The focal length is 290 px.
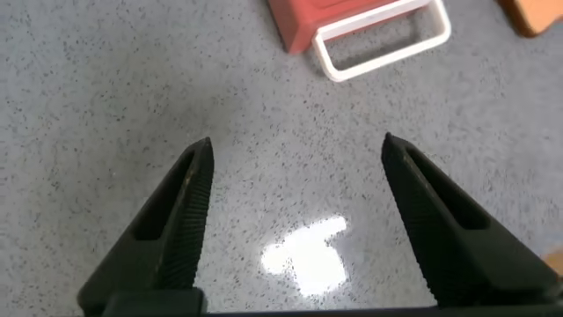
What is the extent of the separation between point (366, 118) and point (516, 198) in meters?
0.226

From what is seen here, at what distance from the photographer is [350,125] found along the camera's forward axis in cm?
33.7

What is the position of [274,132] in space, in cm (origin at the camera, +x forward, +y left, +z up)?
(32.6, 0.1, 2.9)

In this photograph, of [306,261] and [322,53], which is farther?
[306,261]

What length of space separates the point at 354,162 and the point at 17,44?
0.389 m

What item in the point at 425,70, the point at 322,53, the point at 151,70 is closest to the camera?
the point at 322,53

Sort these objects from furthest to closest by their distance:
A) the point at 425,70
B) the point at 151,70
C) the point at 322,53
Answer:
the point at 425,70, the point at 151,70, the point at 322,53

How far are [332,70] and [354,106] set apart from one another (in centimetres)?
6.6

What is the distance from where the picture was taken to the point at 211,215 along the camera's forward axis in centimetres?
31.6

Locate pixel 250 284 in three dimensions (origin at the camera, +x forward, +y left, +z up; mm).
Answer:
(319, 29, -143)

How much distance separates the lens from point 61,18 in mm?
304

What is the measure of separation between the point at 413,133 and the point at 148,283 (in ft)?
1.145

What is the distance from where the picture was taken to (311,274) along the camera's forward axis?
32.8cm

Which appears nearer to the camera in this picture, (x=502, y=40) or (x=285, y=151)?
(x=285, y=151)

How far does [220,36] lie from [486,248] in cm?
32.0

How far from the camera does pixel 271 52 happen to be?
1.077ft

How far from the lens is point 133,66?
31.1 cm

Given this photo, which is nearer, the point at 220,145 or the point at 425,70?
the point at 220,145

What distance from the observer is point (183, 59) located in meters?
0.317

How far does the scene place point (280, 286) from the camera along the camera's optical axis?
323 mm

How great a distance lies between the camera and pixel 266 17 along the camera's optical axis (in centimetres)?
32.9

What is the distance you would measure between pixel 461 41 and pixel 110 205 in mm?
461

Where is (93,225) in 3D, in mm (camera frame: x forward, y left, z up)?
(301, 195, -73)
